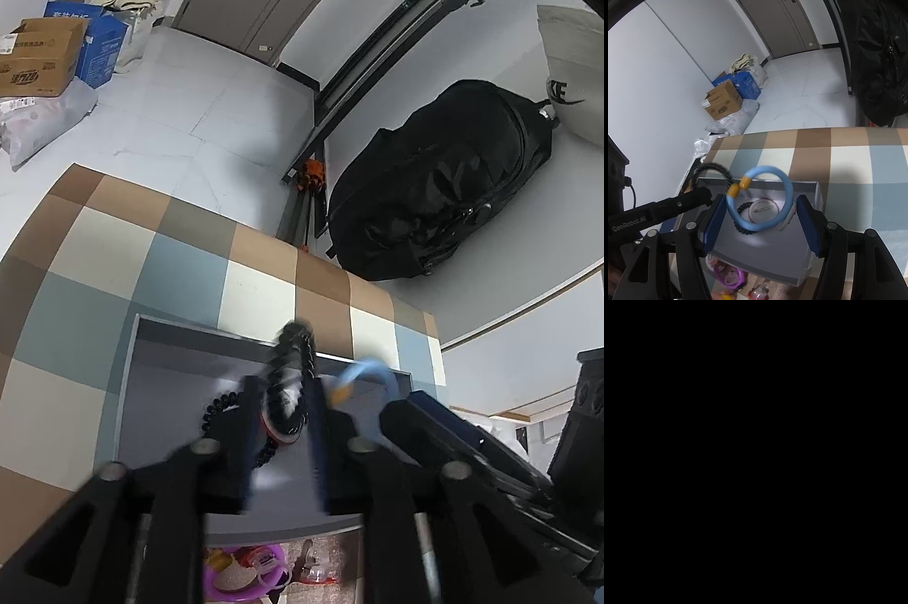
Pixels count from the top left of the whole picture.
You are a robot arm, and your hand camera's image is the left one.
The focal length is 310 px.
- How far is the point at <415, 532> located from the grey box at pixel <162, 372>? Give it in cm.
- Around 16.5 centimeters
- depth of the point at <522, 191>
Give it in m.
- Around 0.398 meters
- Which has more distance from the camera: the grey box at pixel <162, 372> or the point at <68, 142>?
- The point at <68, 142>
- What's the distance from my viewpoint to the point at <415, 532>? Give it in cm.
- Around 4.7 centimeters
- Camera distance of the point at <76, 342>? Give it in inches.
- Around 5.7 inches
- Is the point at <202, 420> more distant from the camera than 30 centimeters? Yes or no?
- No
